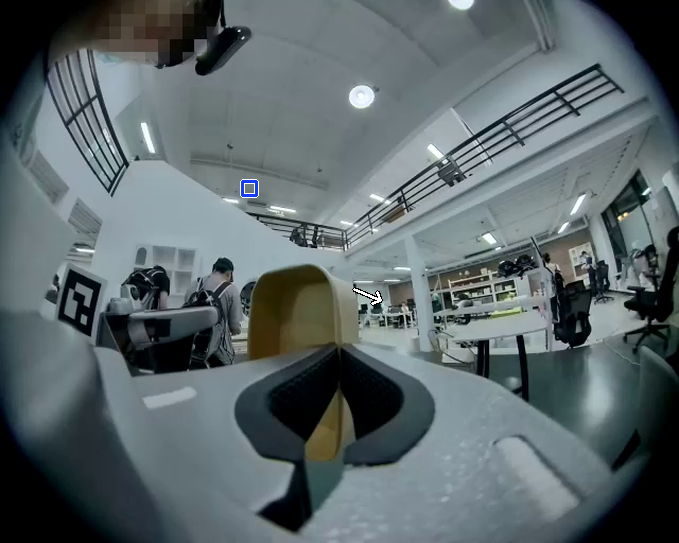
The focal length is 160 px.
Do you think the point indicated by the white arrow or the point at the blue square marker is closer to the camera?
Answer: point at the blue square marker
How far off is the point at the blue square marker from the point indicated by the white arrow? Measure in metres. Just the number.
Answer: 8.0
